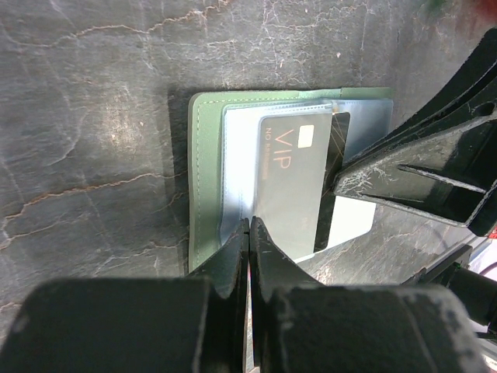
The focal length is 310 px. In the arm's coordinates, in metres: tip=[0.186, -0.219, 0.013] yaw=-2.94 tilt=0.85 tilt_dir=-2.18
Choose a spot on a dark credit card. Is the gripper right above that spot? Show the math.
Dark credit card: pixel (297, 144)
Spot straight below the gripper: (239, 222)
Offset right in the picture ≈ 0.027 m
Offset up in the picture ≈ 0.038 m
Picture right, in the arm's axes = (cos(yaw), sin(yaw)) = (cos(-2.94), sin(-2.94)) = (-0.980, -0.200)
Picture up, in the arm's axes = (-sin(yaw), cos(yaw)) = (0.200, -0.980)
Move = offset right * picture right + offset up * picture up = 0.027 * (-0.980, -0.200) + 0.038 * (0.200, -0.980) = (-0.019, -0.043) m
Goal = tip + move = (0.186, -0.219) + (-0.019, -0.043) = (0.167, -0.262) m
Distance to move = sqrt((-0.019)^2 + (-0.043)^2) = 0.047 m
Lined up (within 0.02 m)? 0.047 >= 0.02, so no
